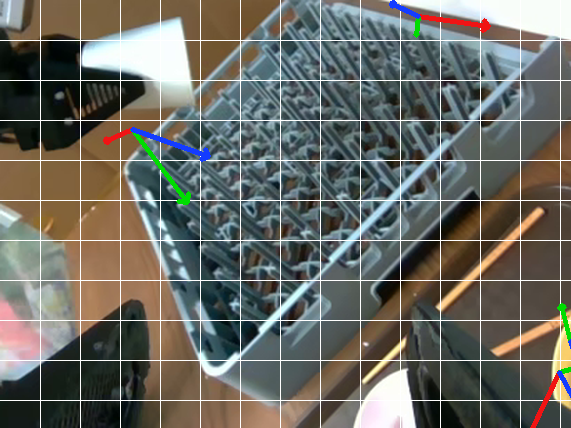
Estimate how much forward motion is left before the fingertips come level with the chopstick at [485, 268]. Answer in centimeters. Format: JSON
{"value_cm": 28.3}
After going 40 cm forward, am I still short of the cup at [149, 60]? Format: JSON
{"value": false}
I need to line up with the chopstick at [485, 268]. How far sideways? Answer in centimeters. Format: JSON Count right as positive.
{"right_cm": 20.2}
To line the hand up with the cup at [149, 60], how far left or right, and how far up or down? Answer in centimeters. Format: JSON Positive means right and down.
{"right_cm": -9.8, "down_cm": -0.6}
